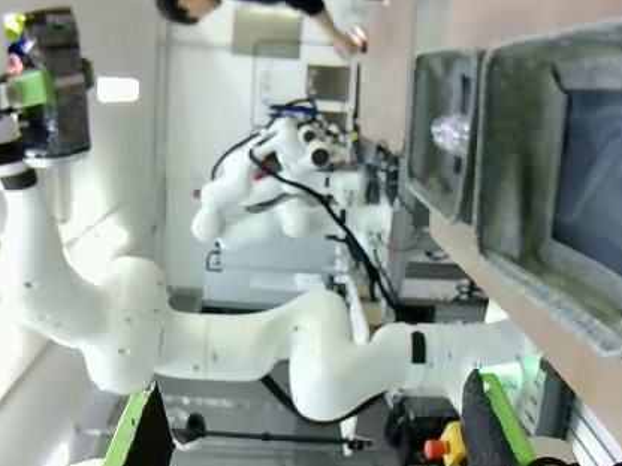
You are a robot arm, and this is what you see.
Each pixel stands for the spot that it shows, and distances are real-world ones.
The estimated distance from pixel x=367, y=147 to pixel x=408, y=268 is 0.6 metres.
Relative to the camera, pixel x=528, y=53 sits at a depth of 0.5 metres.
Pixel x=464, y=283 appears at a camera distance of 2.2 metres.
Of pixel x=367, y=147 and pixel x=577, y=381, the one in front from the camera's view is pixel x=577, y=381.
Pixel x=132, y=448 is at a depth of 0.1 metres.
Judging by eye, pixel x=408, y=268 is 2.1 metres from the camera.
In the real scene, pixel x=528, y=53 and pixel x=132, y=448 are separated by 0.5 metres, point to point.
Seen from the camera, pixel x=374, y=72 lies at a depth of 2.3 metres.
